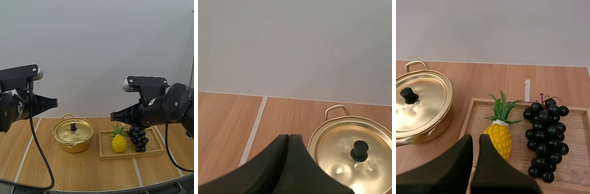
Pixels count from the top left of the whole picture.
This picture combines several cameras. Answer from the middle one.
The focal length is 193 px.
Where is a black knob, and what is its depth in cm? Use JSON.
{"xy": [360, 150], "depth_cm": 29.7}
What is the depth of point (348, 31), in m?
0.379
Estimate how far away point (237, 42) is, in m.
0.416
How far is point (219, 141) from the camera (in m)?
0.416
